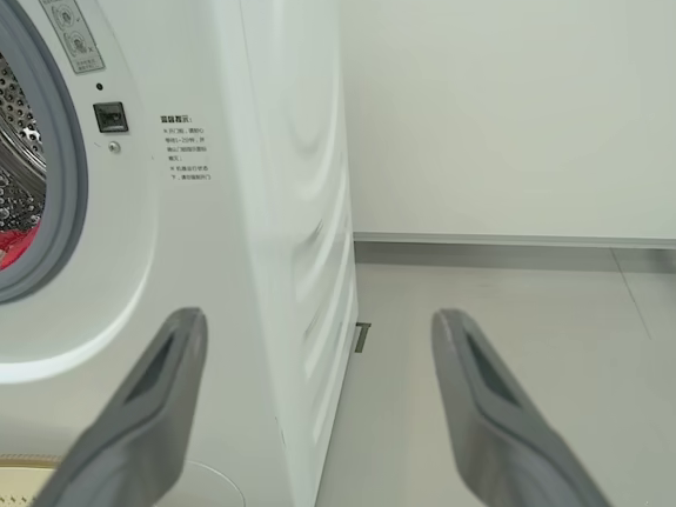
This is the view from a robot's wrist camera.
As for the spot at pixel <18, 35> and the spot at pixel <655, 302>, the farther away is the spot at pixel <655, 302>.
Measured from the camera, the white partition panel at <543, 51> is 0.872 m away.
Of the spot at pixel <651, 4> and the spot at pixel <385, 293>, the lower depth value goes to the spot at pixel <651, 4>.
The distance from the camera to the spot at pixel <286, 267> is 0.496 m.
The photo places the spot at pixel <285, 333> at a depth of 0.494 m.
